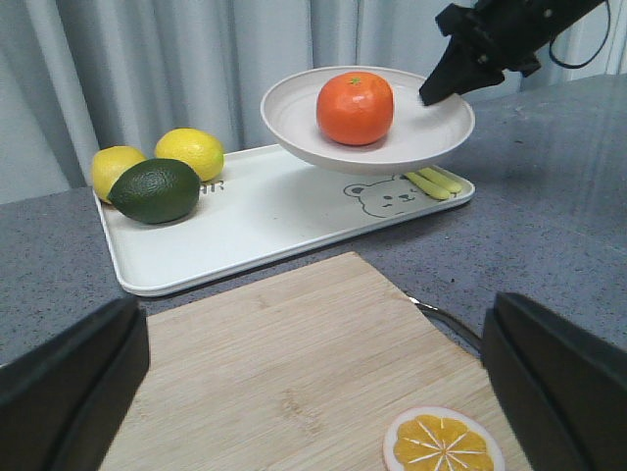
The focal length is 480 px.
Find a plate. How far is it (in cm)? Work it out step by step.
Pixel: (423, 136)
Edge pixels: (264, 120), (474, 120)
Span in the image = 474 − 264 = 210 px
Physical span ≈ 19.0 cm
Depth = focal length × physical span ÷ span in the image = 480 × 19.0 ÷ 210 = 43.4 cm
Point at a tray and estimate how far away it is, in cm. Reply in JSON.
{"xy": [275, 206], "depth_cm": 51.2}
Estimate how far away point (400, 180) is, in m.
0.570
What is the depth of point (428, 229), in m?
0.472
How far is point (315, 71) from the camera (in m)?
0.505
